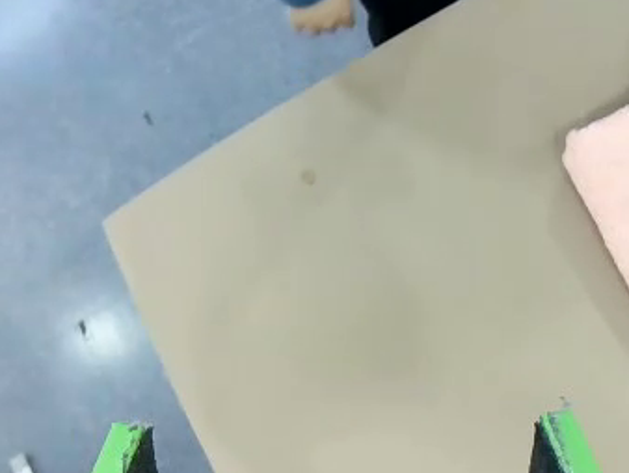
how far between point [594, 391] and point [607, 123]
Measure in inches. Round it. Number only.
11
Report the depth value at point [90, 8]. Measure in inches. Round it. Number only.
82
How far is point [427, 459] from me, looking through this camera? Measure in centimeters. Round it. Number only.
68
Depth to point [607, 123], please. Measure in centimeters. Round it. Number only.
65
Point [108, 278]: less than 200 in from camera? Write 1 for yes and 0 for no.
1
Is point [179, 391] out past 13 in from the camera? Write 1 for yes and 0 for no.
1
